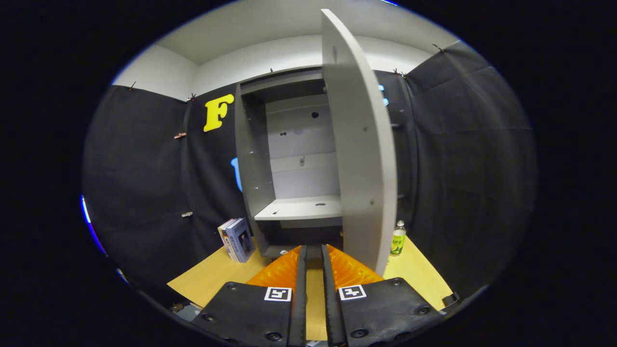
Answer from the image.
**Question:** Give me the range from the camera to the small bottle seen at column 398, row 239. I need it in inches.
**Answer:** 23.8 in

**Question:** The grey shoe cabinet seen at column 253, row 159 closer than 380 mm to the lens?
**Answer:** No

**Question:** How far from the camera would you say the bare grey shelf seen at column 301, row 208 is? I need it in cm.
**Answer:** 62.2 cm

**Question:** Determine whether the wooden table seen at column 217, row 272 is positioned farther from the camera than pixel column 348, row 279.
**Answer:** Yes

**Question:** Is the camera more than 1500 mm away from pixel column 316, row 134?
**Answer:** No

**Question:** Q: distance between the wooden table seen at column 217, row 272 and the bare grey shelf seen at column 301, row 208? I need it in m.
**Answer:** 0.587 m

